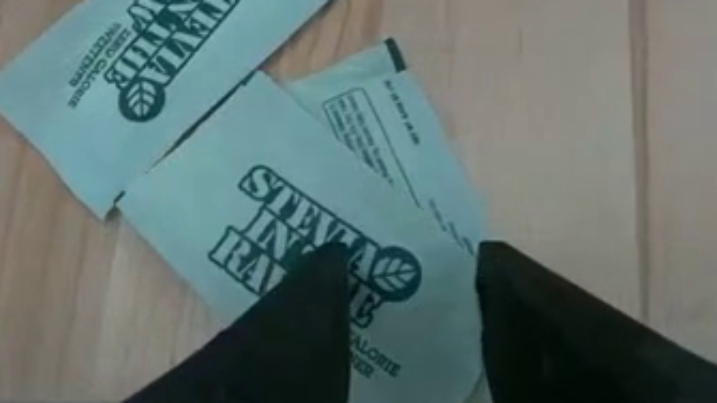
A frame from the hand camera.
- How far is pixel (x=435, y=277) from where the picture was taken?
1: 10.9 cm
2: 6.7 cm
- 1
- How far is pixel (x=292, y=65) from where the picture was taken?
1: 12.1 cm
2: 3.1 cm
3: 6.2 cm
- 1
- How far is pixel (x=230, y=318) from where the picture was taken?
1: 11.0 cm
2: 22.1 cm
- 1
- How far is pixel (x=219, y=3) from where the picture was taken?
1: 7.6 cm
2: 20.4 cm
3: 33.6 cm
4: 12.4 cm
- 4
- How far is pixel (x=302, y=28) from where the picture was taken?
1: 5.9 cm
2: 12.3 cm
- 2
